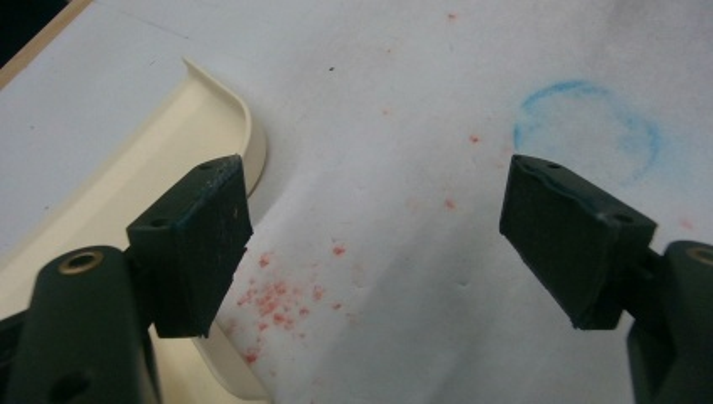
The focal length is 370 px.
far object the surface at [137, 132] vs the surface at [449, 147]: the surface at [137, 132]
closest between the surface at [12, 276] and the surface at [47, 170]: the surface at [12, 276]
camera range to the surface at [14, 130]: 26.2 cm
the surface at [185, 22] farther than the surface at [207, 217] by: 16.9 cm
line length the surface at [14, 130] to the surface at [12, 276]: 13.3 cm
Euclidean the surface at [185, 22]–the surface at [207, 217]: 22.9 cm
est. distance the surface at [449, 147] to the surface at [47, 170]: 24.5 cm
